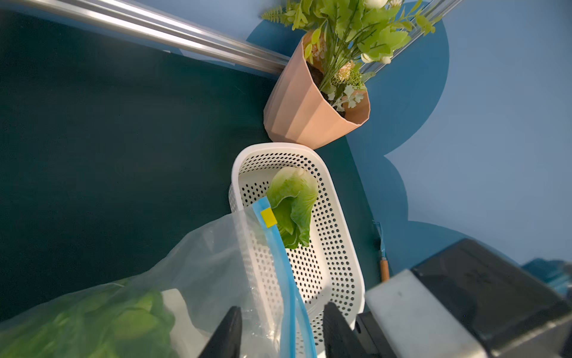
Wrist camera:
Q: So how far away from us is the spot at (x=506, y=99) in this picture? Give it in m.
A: Close to 0.433 meters.
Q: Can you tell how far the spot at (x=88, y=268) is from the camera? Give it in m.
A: 0.253 meters.
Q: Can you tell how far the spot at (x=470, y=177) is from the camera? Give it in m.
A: About 0.496 meters.
